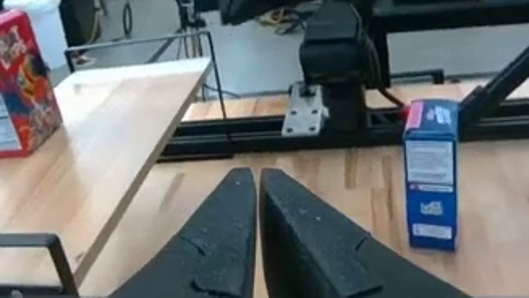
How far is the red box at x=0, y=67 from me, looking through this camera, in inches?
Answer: I'd estimate 18 in.
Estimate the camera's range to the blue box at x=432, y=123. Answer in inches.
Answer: Approximately 18 in.
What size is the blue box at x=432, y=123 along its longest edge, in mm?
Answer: Approximately 135 mm.
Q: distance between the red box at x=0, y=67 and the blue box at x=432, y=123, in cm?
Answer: ~38 cm
